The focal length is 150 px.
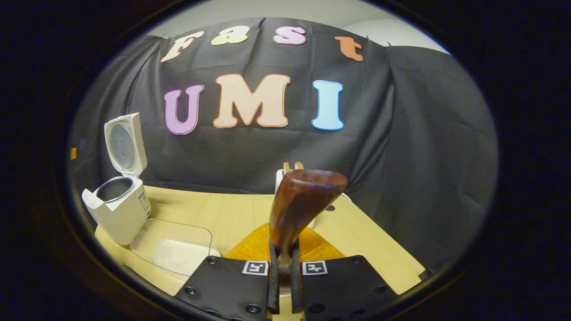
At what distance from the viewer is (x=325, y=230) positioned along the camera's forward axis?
40.7 centimetres

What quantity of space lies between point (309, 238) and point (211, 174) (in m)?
0.687

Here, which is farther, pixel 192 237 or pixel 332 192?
pixel 192 237

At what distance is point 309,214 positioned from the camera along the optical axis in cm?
6.8

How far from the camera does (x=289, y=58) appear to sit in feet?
1.760

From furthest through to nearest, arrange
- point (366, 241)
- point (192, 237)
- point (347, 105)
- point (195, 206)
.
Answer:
1. point (347, 105)
2. point (195, 206)
3. point (366, 241)
4. point (192, 237)

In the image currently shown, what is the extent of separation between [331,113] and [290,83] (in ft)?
0.865

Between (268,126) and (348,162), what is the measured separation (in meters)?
0.453

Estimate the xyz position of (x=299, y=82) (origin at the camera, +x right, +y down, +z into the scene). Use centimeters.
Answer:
(7.2, -45.2, 58.2)

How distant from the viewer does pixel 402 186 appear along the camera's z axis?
0.606m

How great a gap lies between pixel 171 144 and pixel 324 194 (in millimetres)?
830

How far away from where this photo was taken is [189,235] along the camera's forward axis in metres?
0.308

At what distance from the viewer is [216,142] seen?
0.618 metres

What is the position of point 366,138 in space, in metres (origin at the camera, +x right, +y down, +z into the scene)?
(0.454, -0.163, 0.679)

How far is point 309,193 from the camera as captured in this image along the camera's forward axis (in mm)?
63

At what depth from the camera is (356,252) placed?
29.8cm

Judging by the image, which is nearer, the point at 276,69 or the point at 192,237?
the point at 192,237

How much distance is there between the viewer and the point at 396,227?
586 mm

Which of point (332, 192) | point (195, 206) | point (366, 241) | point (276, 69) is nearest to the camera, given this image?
point (332, 192)

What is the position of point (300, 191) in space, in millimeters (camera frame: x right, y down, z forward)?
(7, 14, 63)

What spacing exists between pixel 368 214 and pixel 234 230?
0.855 metres

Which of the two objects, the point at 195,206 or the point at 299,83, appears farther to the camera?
the point at 299,83

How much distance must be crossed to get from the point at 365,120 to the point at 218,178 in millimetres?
843
